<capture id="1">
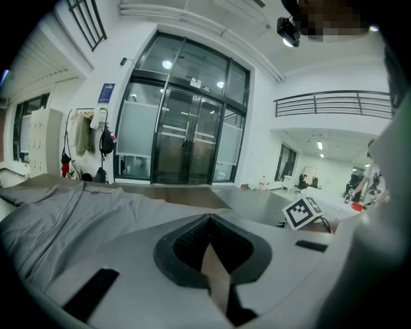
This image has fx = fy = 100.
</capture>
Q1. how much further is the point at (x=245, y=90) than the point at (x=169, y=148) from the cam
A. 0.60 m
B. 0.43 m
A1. A

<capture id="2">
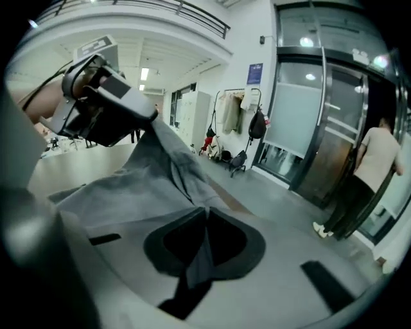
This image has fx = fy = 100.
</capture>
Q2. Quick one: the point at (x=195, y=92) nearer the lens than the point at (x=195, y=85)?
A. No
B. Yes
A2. B

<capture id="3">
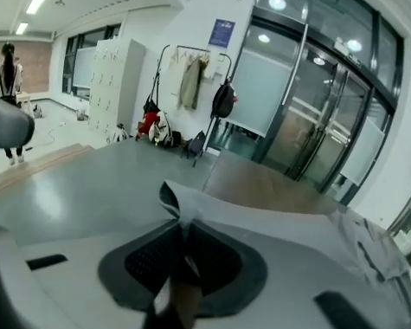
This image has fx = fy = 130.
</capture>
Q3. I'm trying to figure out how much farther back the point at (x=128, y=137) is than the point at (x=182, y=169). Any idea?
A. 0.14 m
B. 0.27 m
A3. B

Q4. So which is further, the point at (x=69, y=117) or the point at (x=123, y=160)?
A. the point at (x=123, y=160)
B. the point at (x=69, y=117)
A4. B

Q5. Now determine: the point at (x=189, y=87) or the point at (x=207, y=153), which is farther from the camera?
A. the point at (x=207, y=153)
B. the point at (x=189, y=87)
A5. A

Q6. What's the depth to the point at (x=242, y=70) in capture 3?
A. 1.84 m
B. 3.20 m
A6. A

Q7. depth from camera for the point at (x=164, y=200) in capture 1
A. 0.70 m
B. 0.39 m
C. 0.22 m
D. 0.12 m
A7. B

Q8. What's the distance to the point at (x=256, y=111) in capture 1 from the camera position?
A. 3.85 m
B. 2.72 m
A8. B

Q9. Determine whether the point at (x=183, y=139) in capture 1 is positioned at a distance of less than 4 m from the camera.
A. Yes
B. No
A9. A

